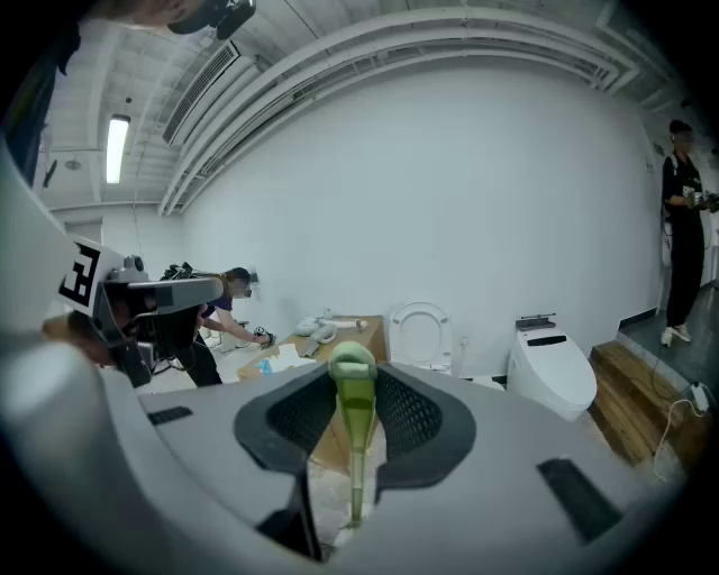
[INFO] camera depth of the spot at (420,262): 1.088 m
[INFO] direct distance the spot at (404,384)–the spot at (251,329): 2.374 m
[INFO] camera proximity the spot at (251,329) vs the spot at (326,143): the spot at (326,143)
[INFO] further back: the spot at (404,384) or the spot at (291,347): the spot at (291,347)
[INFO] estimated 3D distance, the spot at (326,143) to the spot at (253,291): 1.679 m
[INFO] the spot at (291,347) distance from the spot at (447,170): 1.509 m
